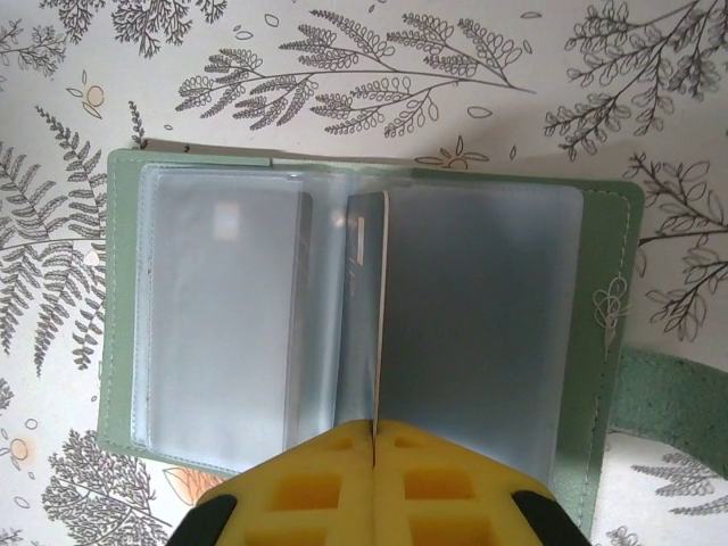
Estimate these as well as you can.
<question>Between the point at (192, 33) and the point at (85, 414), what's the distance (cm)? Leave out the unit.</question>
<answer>14.4</answer>
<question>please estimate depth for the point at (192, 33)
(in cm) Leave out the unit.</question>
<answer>14.4</answer>
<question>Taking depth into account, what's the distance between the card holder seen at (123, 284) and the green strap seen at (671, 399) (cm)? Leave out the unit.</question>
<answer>17.2</answer>
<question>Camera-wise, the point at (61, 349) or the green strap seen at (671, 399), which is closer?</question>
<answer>green strap seen at (671, 399)</answer>
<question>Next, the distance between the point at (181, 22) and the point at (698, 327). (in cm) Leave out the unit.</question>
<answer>17.7</answer>
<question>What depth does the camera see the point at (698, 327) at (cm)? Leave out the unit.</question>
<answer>10.9</answer>
